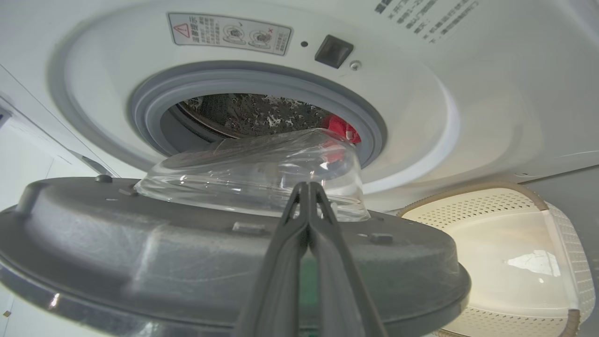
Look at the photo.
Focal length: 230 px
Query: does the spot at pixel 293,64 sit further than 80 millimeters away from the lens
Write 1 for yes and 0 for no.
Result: 1
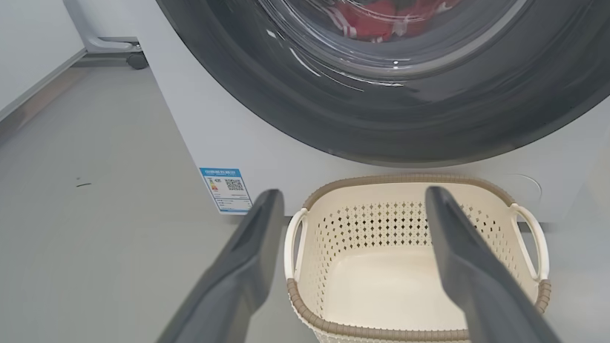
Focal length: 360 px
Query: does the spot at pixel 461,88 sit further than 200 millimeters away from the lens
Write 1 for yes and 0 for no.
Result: 1
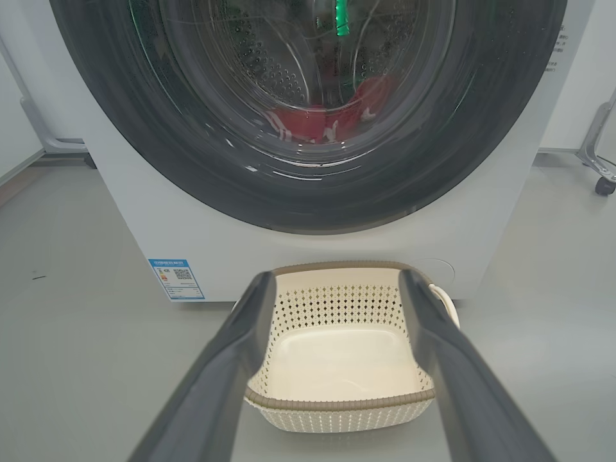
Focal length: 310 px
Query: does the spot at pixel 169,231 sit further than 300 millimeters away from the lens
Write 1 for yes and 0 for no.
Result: 1
